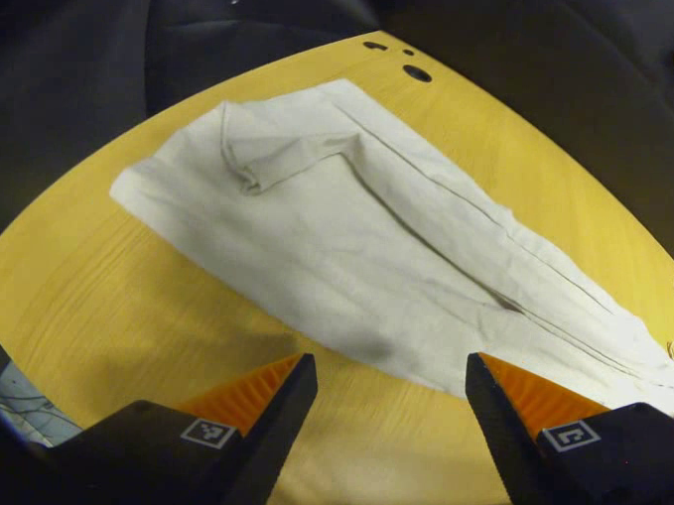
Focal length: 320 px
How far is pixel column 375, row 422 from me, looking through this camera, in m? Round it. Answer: Roughly 0.17m.
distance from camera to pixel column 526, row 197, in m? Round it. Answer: Roughly 0.36m.
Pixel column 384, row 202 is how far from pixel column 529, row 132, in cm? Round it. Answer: Roughly 46cm.
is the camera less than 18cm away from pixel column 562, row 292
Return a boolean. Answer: False
